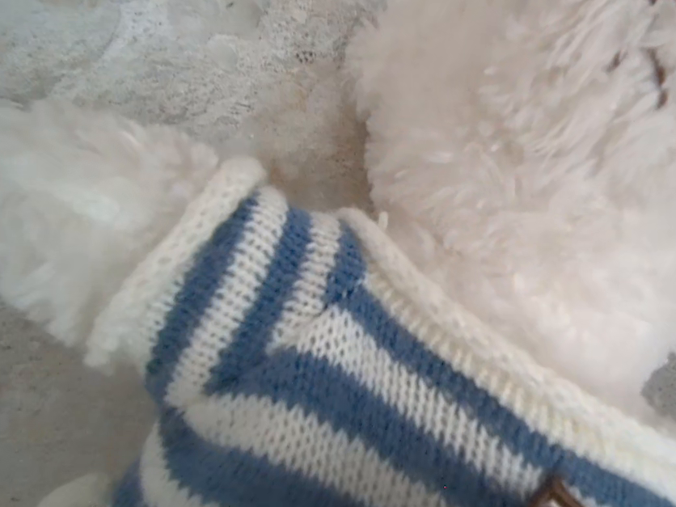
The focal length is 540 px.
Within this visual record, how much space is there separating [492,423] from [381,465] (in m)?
0.02

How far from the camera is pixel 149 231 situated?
0.11 m

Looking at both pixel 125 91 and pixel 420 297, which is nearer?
pixel 420 297

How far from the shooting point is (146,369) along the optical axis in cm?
11.1

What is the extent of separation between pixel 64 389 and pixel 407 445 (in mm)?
105

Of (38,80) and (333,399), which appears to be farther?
(38,80)

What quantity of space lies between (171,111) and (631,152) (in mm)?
139

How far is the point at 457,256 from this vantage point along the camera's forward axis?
0.11 meters

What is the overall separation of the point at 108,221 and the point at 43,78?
9.1cm

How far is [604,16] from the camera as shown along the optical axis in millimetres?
99

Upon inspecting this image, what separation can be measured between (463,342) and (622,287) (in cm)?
3.7

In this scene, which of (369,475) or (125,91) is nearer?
(369,475)

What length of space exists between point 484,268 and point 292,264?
0.04m

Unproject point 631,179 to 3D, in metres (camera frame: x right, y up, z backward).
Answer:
(0.060, 0.014, -0.100)

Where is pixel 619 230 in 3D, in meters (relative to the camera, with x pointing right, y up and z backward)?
(0.058, 0.004, -0.103)

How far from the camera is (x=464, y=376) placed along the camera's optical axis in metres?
0.10

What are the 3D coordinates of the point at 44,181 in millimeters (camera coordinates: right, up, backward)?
(-52, 13, -113)

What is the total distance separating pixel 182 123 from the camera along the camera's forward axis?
18.3cm

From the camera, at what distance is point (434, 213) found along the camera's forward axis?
11.6cm

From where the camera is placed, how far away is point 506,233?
0.355 feet

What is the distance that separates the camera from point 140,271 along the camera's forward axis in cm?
10.7

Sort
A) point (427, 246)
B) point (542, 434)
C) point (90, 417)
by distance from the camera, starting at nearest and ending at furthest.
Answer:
point (542, 434)
point (427, 246)
point (90, 417)

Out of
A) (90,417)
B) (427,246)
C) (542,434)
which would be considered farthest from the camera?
(90,417)
